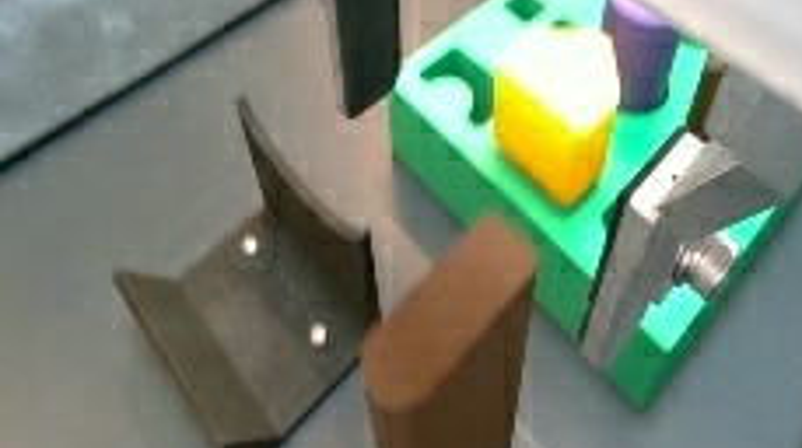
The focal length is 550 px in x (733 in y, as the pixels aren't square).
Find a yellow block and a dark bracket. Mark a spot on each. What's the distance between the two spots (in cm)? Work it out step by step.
Yellow block: pixel (555, 89), depth ≈ 29.0 cm
Dark bracket: pixel (264, 327), depth ≈ 33.8 cm
Gap across the image ≈ 19.4 cm
Depth gap = 33.8 - 29.0 = 4.8 cm
Straight-line distance = √(gap across the image² + depth gap²) = √(19.4² + 4.8²) = 20.0 cm
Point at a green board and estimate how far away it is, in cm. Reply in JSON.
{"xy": [439, 106], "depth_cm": 36.3}
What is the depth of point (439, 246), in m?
0.374
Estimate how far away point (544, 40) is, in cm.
30.8
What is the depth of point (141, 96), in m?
0.452
